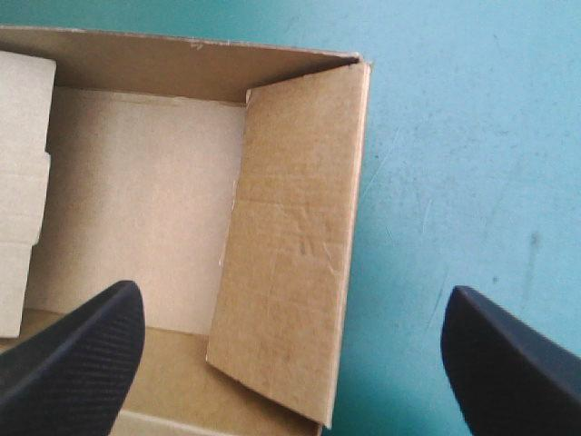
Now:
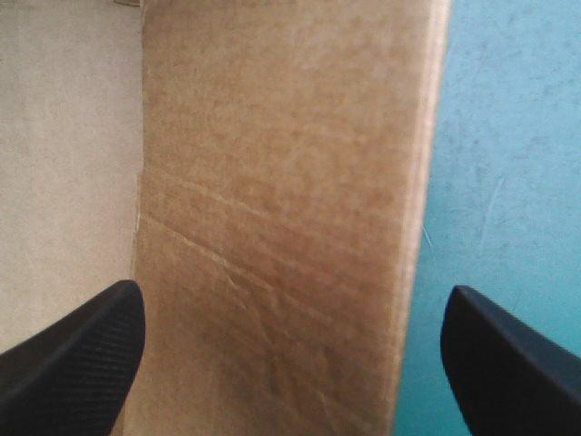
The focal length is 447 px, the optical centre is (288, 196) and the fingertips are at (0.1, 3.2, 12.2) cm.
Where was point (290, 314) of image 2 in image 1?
[311, 215]
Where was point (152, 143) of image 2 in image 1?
[246, 162]
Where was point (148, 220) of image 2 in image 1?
[239, 201]
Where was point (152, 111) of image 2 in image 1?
[248, 146]
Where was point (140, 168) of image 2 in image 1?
[238, 177]
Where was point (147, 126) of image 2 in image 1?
[244, 154]
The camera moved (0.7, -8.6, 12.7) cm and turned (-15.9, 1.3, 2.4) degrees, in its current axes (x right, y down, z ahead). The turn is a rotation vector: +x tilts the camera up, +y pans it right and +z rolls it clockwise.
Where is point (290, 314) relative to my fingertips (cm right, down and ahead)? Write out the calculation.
Same point in image 1: (311, 215)
Lens distortion: small
Corrected for the turn = (311, 215) rotated by (15.9, -1.3, -2.4) degrees = (299, 88)
Shift in y = 88 - 314 = -226 px
Pixels from centre = 88 - 196 = -108 px
Depth = (focal length · move down - pixels from centre · move ahead) / shift = (447 · (-8.6) - (-108) · 12.7) / (-226) = (-3844.2 - (-1371.6)) / (-226) = -2472.6 / (-226) = 10.9 cm
Right of the camera = (x - centre x) · depth / focal length = (290 - 288) · 10.9 / 447 = 0.0 cm
Down from the camera = (y - centre y) · depth / focal length = (314 - 196) · 10.9 / 447 = 2.9 cm
From the fingertips = (right, down, depth) - fingertips = (0.0, 2.9, 10.9) - (0.1, 3.2, 12.2) = (-0.1, -0.3, -1.3) cm
Between the fingers? yes
